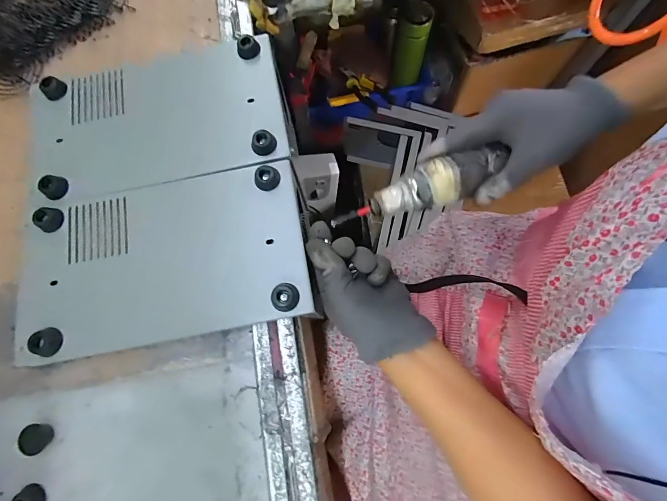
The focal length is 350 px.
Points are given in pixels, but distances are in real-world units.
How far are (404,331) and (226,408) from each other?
17.3 centimetres

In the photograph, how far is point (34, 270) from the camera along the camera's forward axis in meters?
0.340

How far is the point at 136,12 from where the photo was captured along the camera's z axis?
1.396 ft

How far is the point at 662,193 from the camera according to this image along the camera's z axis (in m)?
0.170

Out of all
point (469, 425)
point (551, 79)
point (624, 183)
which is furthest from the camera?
point (551, 79)

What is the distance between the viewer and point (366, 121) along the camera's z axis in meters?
0.706

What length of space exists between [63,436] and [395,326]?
12.27 inches

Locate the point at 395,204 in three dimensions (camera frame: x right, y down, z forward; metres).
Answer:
(0.055, -0.042, 0.315)

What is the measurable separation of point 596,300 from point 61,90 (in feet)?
1.678

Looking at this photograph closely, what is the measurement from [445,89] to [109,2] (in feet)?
2.128

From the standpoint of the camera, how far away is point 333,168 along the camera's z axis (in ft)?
2.152

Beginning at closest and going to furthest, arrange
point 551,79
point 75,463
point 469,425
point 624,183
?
point 624,183 < point 469,425 < point 75,463 < point 551,79

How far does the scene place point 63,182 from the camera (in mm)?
354

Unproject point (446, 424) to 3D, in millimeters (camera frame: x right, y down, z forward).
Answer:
(90, 138, 280)

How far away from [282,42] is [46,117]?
334 mm

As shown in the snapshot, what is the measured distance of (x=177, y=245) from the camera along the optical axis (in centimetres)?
34.2

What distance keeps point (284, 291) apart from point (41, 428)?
9.63 inches

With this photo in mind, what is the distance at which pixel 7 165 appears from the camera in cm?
38.0

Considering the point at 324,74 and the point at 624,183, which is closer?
the point at 624,183

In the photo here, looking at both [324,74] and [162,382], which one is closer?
[162,382]

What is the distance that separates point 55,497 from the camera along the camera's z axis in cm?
30.3

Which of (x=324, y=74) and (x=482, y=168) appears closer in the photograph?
(x=482, y=168)

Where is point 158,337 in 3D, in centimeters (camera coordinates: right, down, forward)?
(-15.6, 7.8, 31.3)
